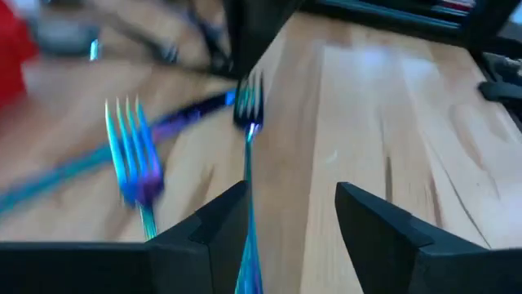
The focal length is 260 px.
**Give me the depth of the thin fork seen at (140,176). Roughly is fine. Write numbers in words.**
sixteen centimetres

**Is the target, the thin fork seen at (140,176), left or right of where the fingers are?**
left

